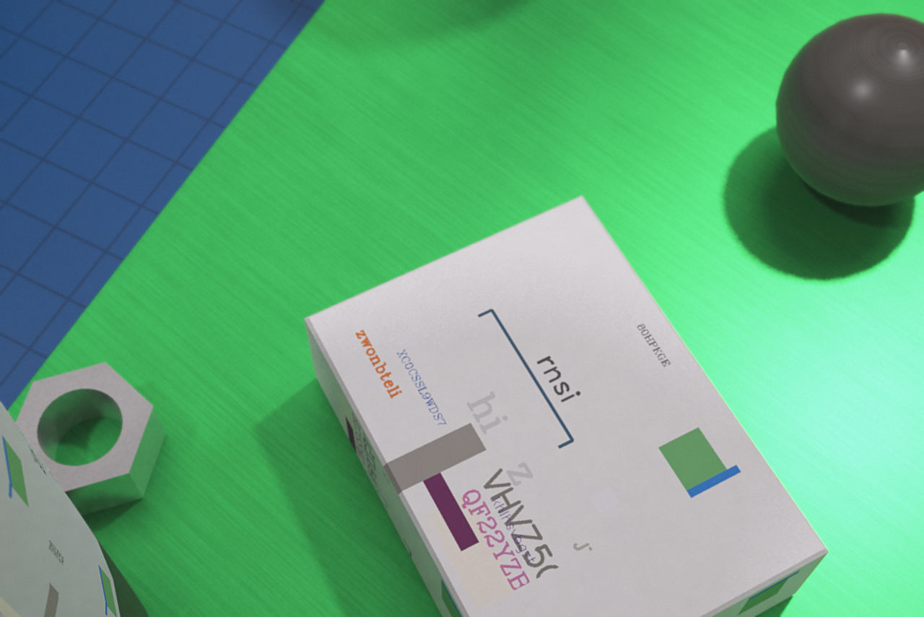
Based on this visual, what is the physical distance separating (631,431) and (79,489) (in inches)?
4.25

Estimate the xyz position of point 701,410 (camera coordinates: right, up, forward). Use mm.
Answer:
(46, -20, 242)

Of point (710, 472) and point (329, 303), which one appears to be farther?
point (329, 303)

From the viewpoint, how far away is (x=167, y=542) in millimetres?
256

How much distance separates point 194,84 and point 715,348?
14.2 centimetres

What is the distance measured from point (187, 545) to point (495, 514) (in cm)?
6.7

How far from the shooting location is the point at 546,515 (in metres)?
0.231

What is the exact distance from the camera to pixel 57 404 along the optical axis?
25.8 centimetres

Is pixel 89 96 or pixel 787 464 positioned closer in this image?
pixel 787 464

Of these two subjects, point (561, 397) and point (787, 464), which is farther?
point (787, 464)

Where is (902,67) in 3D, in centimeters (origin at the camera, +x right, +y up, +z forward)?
(9.2, 5.0, 26.5)

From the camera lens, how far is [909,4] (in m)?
0.330

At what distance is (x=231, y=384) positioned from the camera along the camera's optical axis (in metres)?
0.274

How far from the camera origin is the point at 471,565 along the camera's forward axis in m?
0.227

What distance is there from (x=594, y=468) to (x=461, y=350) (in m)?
0.035

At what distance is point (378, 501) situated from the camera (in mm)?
261

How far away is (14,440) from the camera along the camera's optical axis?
16.5 centimetres
